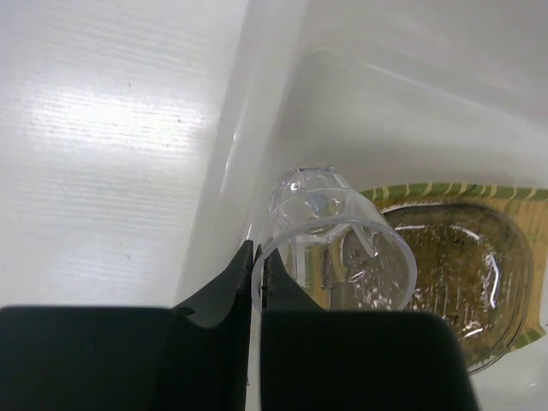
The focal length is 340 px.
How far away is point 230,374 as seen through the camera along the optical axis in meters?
0.06

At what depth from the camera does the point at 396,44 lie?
0.23 meters

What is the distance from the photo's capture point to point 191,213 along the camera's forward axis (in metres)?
0.25

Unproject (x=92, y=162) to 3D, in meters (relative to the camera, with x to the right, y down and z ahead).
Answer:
(-0.124, -0.032, 0.228)

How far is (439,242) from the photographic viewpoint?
0.25 m

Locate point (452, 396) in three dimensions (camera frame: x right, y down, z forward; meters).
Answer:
(0.016, 0.016, 0.029)

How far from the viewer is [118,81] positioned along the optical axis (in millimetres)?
215

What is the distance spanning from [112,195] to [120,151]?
3.2cm

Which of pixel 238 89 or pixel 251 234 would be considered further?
pixel 251 234

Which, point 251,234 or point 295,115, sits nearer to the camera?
point 295,115

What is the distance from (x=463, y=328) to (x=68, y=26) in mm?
348

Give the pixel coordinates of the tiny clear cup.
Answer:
(334, 244)

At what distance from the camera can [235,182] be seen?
0.24m

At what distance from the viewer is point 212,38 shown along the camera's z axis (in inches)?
8.44

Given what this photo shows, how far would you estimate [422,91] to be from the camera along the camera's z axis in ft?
0.79

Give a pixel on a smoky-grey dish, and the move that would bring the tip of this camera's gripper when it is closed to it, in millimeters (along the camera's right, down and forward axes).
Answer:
[458,274], offset (146, 33, 104)

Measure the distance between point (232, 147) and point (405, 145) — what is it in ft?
0.42

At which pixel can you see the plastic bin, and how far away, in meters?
(274, 103), 0.231 meters

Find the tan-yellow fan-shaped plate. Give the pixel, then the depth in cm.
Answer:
(445, 192), 23.2 cm

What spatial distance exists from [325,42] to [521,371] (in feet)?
1.20

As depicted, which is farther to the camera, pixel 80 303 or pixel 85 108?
pixel 80 303
